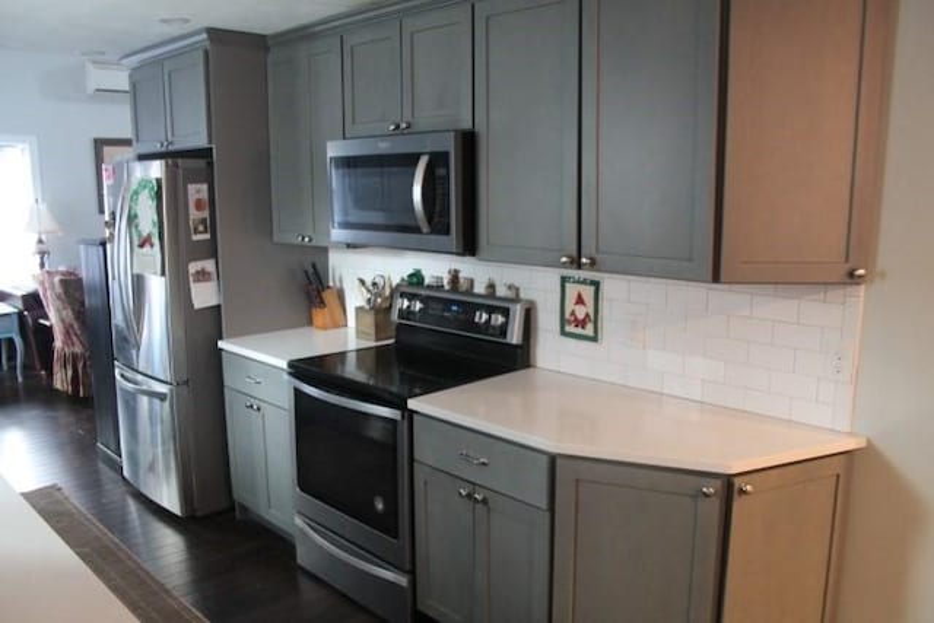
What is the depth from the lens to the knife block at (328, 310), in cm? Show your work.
Opposite edges: (328, 286), (328, 329)
Physical size across the view ≈ 21.1 cm
Apparent size = 329 - 286 = 43 px
Focal length ≈ 780 px
Distance from the camera = focal length * physical size / apparent size = 780 * 21.1 / 43 = 382.7 cm
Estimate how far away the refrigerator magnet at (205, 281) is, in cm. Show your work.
Opposite edges: (201, 260), (206, 308)
Physical size across the view ≈ 22.3 cm
Apparent size = sqrt((206 - 201)^2 + (308 - 260)^2) = 48 px
Distance from the camera = focal length * physical size / apparent size = 780 * 22.3 / 48 = 362.4 cm
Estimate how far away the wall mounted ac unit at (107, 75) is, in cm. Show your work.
Opposite edges: (85, 77), (128, 77)
Physical size across the view ≈ 35.9 cm
Apparent size = 128 - 85 = 43 px
Distance from the camera = focal length * physical size / apparent size = 780 * 35.9 / 43 = 651.2 cm
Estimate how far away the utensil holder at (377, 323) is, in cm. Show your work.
Opposite edges: (354, 323), (394, 323)
Physical size across the view ≈ 18.1 cm
Apparent size = 394 - 354 = 40 px
Distance from the camera = focal length * physical size / apparent size = 780 * 18.1 / 40 = 353.0 cm
